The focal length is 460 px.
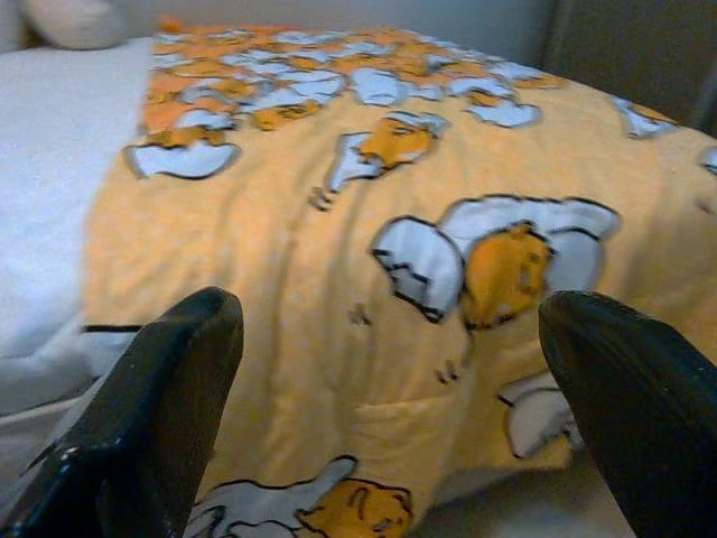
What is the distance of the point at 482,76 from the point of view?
85.3cm

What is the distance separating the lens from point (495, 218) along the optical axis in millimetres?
488

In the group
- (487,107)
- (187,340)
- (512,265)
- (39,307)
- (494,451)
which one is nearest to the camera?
(187,340)

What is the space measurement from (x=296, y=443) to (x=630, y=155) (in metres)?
0.559

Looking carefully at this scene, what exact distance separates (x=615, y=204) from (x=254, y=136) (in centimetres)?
45.8

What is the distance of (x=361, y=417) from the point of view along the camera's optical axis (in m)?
0.474

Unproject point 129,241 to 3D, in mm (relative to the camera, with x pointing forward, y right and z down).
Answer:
(442, -225, -23)

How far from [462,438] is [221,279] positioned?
0.337m

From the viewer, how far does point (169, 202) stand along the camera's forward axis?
48.7 centimetres

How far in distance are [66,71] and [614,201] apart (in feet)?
3.499

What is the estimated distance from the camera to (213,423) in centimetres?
8.6

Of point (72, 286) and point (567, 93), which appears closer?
point (72, 286)

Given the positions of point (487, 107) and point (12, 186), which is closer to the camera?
point (12, 186)

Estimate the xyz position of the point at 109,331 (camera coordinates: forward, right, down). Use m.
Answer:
(0.389, -0.216, 0.058)

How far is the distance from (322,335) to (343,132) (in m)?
0.303

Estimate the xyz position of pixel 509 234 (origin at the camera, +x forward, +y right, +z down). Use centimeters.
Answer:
(48.2, 16.2, -3.2)

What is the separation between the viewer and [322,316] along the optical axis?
16.76 inches

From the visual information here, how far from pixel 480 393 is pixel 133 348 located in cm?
49.1

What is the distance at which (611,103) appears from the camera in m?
0.764

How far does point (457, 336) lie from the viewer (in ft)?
1.511

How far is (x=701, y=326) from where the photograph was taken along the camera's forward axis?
62.2 cm

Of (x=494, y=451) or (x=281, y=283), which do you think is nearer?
(x=281, y=283)

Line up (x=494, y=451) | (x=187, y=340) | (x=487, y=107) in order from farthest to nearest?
(x=487, y=107) → (x=494, y=451) → (x=187, y=340)
